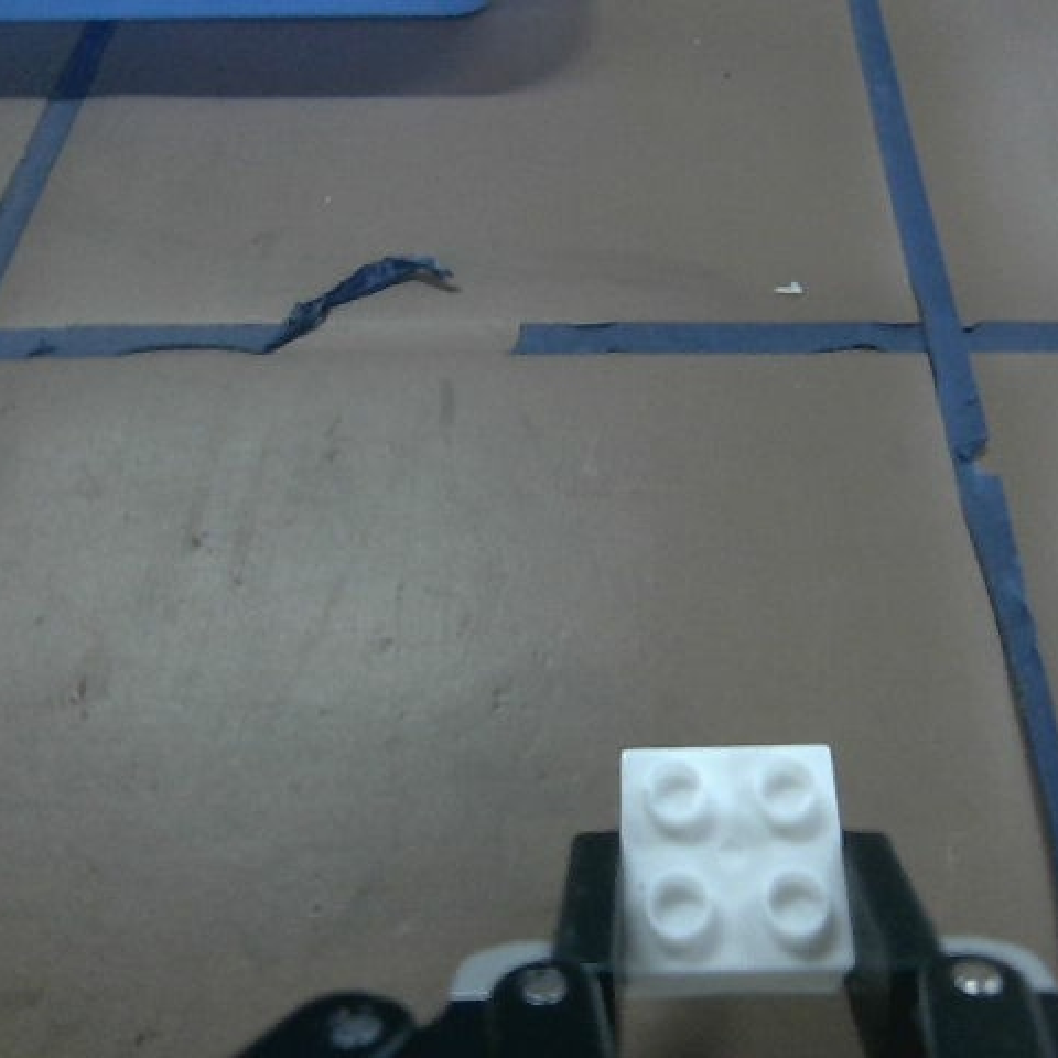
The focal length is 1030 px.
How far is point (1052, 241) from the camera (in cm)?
27.3
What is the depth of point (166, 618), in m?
0.208
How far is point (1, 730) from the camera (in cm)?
19.4
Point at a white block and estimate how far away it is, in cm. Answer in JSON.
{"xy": [735, 909], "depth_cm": 14.3}
